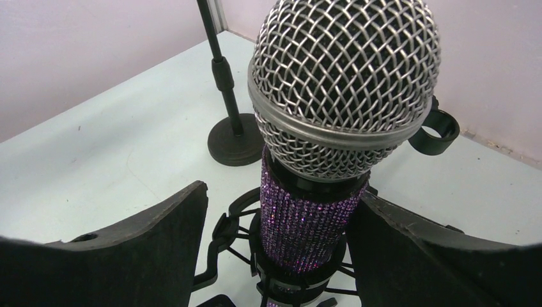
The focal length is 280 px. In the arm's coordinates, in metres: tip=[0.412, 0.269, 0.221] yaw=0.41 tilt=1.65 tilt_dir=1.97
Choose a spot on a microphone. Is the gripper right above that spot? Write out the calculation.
Microphone: at (345, 62)
Spot straight below the gripper: (292, 301)
Error right in the picture: about 0.027 m
Error up in the picture: about -0.031 m, ignoring height (the point only appears above the landing spot because of the viewpoint)
Picture right, in the arm's axes = (cos(yaw), sin(yaw)) = (cos(0.41), sin(0.41)) = (0.917, 0.399)
Picture up, in the arm's axes = (-sin(yaw), cos(yaw)) = (-0.399, 0.917)
Move = error right * picture right + error up * picture up = 0.027 * (0.917, 0.399) + (-0.031) * (-0.399, 0.917) = (0.037, -0.018) m
Target = tip + move = (0.412, 0.269) + (0.037, -0.018) = (0.449, 0.251) m
Distance to move = sqrt(0.037^2 + (-0.018)^2) = 0.041 m
Lined up (within 0.02 m)? 0.041 >= 0.02, so no
